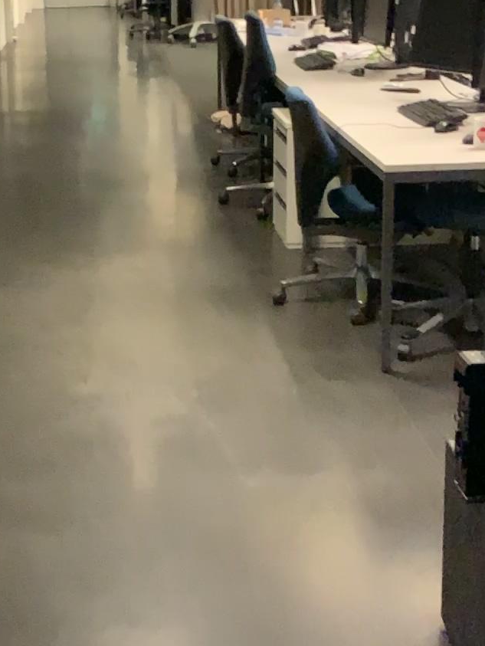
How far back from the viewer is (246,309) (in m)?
4.94

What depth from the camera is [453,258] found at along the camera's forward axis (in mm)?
4637

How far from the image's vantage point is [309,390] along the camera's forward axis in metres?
4.17

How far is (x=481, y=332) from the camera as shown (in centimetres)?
253

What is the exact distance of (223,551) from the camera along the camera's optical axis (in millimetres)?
3125

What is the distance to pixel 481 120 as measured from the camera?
4368 mm

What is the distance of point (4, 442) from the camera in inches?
146

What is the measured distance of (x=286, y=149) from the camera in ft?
16.1

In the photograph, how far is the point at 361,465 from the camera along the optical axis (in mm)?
3623

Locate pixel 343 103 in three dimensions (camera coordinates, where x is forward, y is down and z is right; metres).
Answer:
(4.78, -0.86, 0.40)
